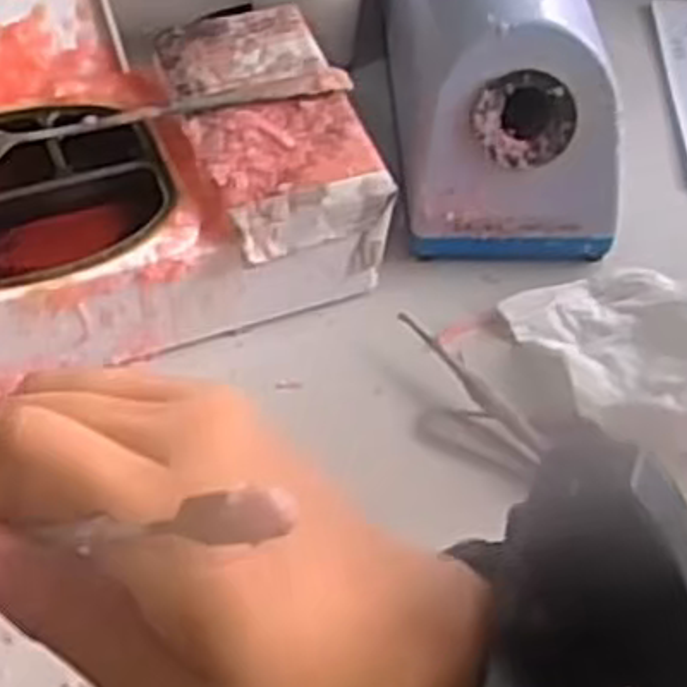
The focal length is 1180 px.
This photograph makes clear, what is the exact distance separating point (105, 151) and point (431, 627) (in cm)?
24.8

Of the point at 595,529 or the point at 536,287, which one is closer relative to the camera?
the point at 595,529

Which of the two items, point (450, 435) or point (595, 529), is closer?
point (595, 529)

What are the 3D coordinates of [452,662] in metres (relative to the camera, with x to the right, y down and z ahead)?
(0.024, 0.071, 0.278)

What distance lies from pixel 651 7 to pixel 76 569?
0.472 m

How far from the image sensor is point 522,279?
1.606 feet

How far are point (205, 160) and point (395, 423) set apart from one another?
0.119m

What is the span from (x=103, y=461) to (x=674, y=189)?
0.362 metres

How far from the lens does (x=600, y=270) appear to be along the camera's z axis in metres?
0.487

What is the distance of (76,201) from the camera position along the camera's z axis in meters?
0.443

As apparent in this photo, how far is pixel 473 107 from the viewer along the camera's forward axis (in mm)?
451

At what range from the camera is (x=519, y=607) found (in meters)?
0.278

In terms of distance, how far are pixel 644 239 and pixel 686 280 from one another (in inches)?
1.25

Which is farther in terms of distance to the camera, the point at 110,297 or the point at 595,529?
the point at 110,297

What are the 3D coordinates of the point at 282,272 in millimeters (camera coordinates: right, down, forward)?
(-23, -27, 441)

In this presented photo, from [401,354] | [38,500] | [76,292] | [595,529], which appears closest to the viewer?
[38,500]

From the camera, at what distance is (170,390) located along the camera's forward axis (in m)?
0.268

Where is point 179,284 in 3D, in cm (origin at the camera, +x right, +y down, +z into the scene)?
(-6.0, -2.2, 42.9)

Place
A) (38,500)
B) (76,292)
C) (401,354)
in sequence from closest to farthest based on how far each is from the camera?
1. (38,500)
2. (76,292)
3. (401,354)

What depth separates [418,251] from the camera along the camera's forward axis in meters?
0.485

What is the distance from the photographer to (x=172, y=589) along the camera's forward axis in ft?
0.772

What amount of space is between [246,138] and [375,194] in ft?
0.174

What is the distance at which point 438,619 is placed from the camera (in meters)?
0.286
